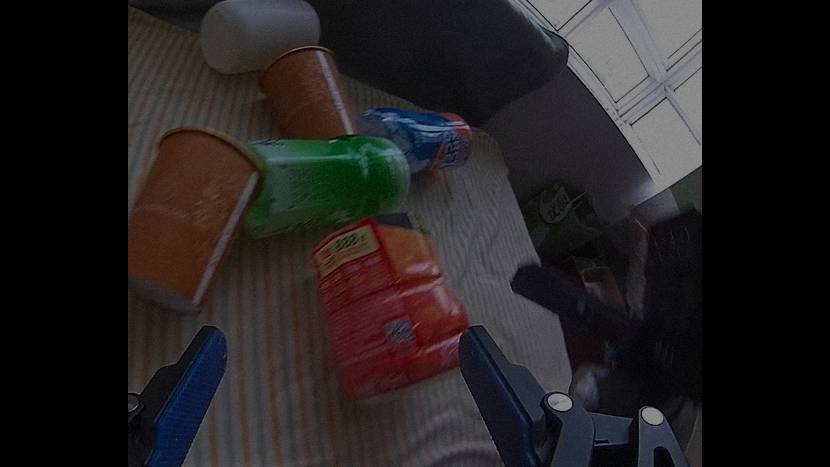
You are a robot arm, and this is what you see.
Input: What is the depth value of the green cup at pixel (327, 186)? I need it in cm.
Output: Around 21.7 cm.
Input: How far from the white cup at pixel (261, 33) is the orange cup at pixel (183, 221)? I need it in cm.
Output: Estimated: 19.4 cm.
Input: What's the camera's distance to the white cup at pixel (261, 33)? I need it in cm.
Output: The depth is 24.2 cm.
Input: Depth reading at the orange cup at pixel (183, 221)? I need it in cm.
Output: 13.8 cm or so.
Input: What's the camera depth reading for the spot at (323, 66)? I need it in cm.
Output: Estimated at 25.9 cm.
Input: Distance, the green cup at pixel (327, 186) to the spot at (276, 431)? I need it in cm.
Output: Roughly 15.3 cm.
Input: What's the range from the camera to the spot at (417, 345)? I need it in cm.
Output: Roughly 17.1 cm from the viewpoint.
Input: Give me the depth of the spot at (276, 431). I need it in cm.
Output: About 17.1 cm from the camera.
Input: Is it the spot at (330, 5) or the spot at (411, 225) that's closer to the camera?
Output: The spot at (411, 225).
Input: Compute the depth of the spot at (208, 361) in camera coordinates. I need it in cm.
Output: Around 8.9 cm.
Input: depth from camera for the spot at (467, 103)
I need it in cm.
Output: Somewhere near 53.3 cm.
